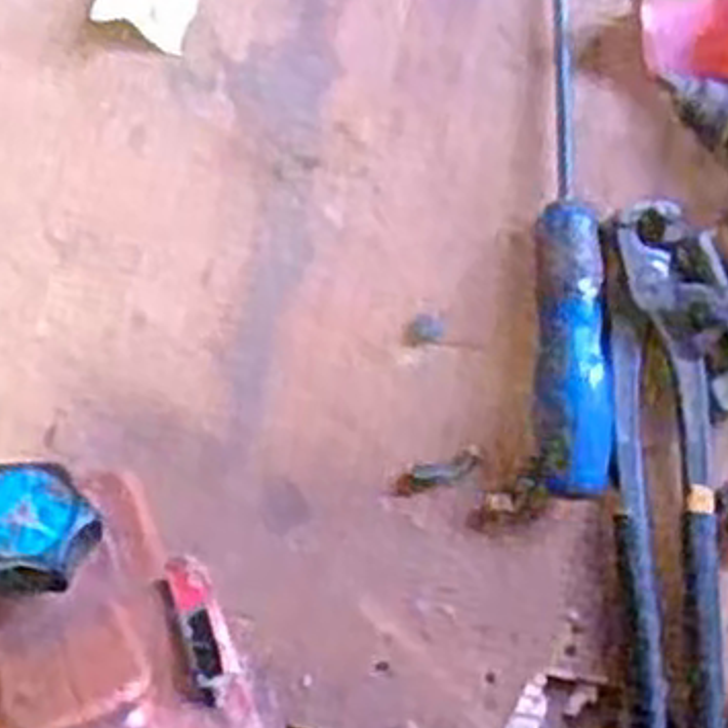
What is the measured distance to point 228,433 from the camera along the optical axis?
0.560 m

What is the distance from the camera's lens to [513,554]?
0.560m

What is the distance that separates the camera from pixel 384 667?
1.816 ft

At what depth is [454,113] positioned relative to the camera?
0.579 metres

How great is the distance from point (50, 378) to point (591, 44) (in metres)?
0.235

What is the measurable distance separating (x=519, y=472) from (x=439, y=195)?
0.108 m

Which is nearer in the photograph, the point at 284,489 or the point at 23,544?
the point at 23,544

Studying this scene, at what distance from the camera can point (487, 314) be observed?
56.9 centimetres

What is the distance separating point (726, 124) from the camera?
0.564 meters

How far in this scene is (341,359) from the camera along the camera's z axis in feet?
1.857

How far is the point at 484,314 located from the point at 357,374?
0.053m

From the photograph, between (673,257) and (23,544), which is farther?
(673,257)

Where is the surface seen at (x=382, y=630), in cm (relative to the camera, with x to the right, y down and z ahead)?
(0.7, 9.8, 55.6)

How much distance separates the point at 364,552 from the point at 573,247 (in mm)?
136

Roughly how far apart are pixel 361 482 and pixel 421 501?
23 mm

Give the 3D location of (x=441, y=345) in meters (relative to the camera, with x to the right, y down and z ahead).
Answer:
(0.029, -0.007, 0.567)

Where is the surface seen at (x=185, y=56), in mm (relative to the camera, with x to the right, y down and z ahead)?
(-65, -112, 576)

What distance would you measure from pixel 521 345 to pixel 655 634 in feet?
0.389

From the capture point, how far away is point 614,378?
557mm

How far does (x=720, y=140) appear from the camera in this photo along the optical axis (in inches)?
22.33
